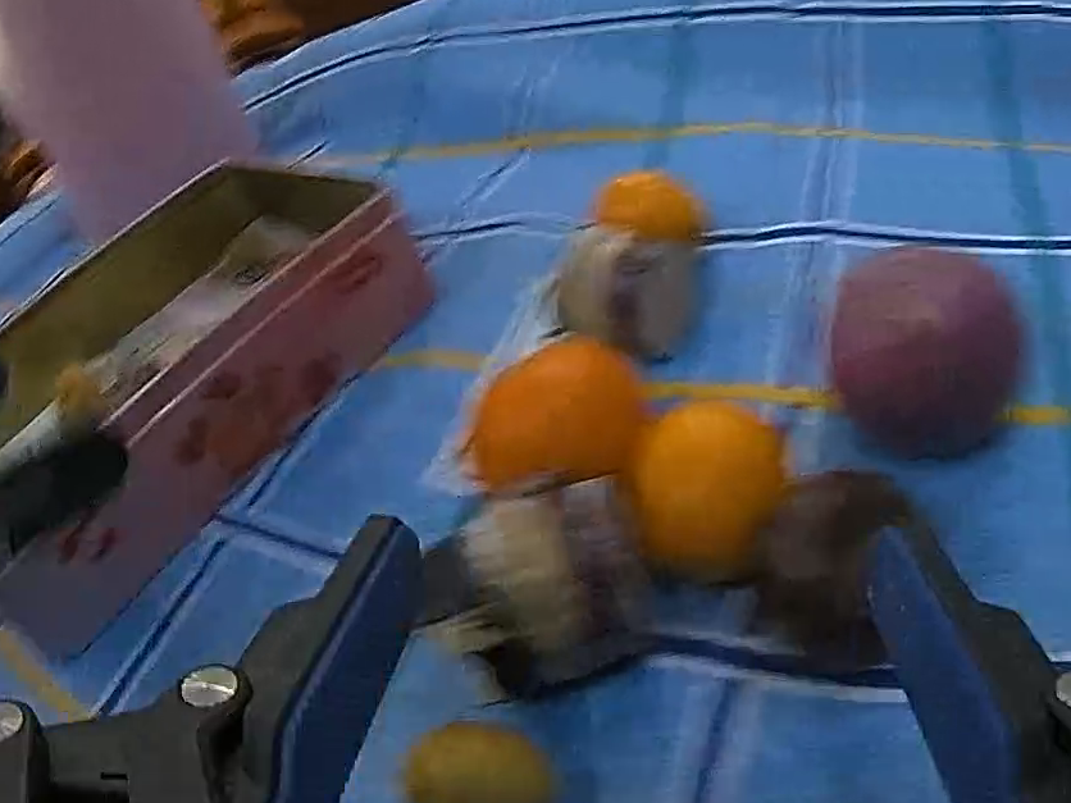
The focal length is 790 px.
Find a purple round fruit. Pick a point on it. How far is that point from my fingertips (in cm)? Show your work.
Where the fingertips would meet: at (647, 540), depth ≈ 12.9 cm
Purple round fruit: at (926, 334), depth ≈ 15.8 cm
Ahead = object depth - fingertip depth = 15.8 - 12.9 = 2.9 cm
Right of the fingertips ≈ 5.9 cm
Down from the fingertips ≈ -3.4 cm
Straight-line distance = √(ahead² + right² + down²) = √(2.9² + 5.9² + (-3.4)²) = 7.4 cm
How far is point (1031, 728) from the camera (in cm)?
6.7
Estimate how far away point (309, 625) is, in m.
0.085
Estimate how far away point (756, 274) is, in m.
0.256
